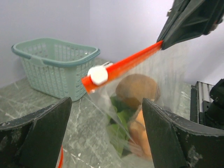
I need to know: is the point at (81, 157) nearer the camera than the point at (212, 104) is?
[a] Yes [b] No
a
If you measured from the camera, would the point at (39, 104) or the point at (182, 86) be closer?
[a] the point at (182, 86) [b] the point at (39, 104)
b
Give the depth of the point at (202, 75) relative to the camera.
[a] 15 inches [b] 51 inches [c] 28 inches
c
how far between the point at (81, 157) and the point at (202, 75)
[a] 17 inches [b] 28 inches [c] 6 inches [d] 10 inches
b
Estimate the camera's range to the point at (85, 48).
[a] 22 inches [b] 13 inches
a
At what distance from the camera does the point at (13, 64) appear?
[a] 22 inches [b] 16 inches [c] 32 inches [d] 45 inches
a
